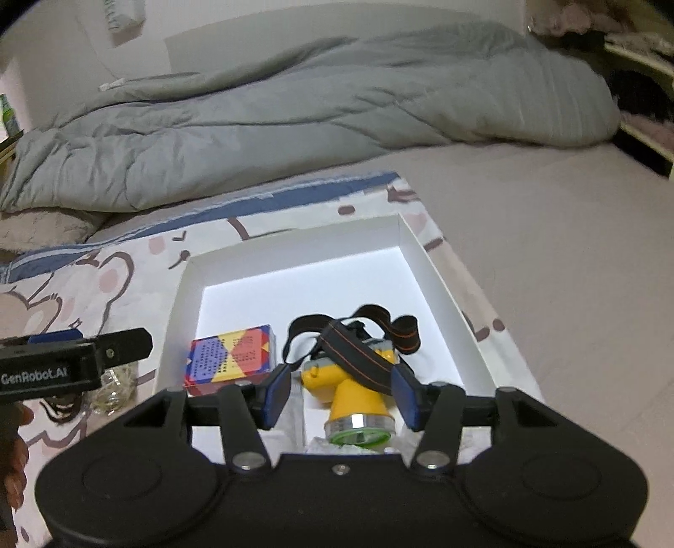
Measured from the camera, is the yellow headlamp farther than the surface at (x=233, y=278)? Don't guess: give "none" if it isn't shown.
No.
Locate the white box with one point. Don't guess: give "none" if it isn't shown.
(x=426, y=257)
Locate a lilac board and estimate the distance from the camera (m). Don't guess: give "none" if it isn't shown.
none
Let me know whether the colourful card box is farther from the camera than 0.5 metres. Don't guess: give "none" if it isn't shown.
No.
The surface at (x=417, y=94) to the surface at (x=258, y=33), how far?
Roughly 0.643 metres.
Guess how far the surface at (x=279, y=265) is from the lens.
Roughly 0.381 metres.
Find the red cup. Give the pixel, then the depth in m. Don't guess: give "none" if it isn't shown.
none
